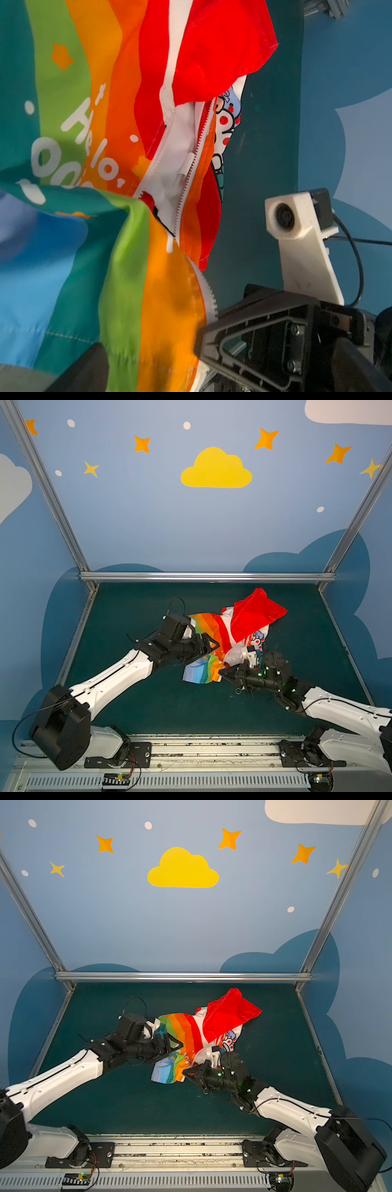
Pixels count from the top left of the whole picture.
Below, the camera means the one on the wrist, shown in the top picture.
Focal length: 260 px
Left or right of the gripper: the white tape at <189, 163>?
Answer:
Left
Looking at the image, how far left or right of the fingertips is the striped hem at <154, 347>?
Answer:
1.4 inches to the left
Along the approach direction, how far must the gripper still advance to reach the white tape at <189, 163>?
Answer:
9.3 inches
